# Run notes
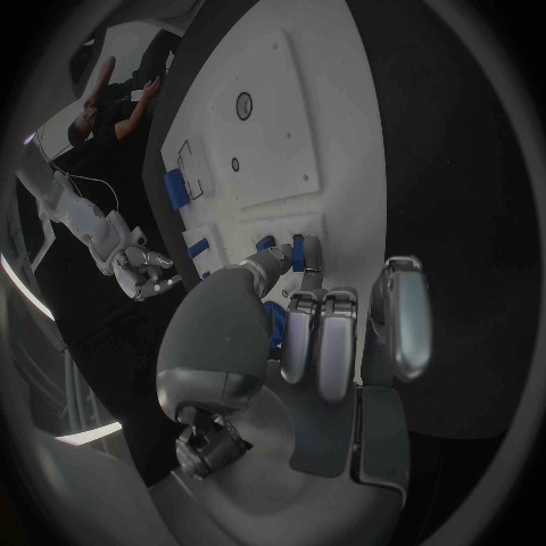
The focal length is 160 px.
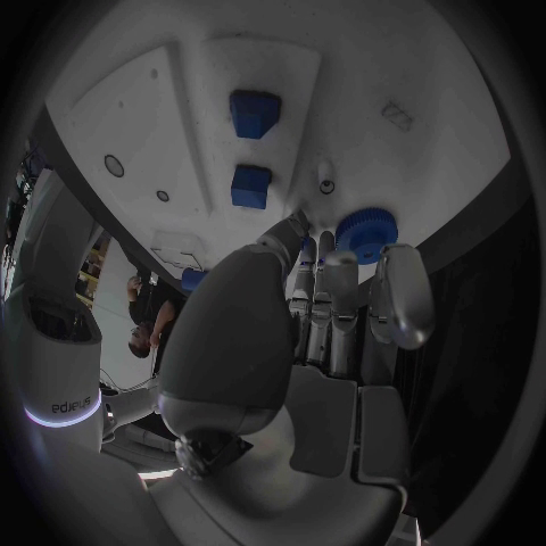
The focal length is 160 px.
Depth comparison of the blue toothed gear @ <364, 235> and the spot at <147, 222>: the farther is the spot at <147, 222>.
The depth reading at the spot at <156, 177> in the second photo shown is 9.0cm.
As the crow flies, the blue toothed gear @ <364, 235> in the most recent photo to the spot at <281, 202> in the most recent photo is 7.4cm.
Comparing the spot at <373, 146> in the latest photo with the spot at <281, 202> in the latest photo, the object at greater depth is the spot at <281, 202> in the latest photo.
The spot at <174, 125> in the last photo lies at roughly 6.1cm from the camera.
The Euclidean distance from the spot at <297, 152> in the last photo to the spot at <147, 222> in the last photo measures 19.1cm.
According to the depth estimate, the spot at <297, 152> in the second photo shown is 7.7cm from the camera.
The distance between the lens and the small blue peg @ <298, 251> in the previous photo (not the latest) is 13.3cm.
